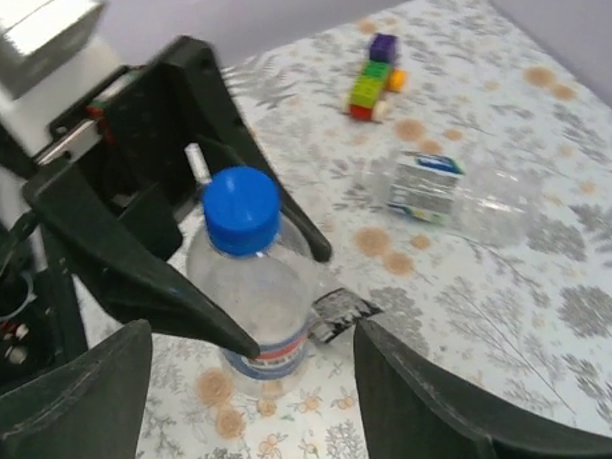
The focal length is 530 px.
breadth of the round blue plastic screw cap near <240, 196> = 0.028 m
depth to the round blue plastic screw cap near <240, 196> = 0.198 m
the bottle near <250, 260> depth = 0.216 m
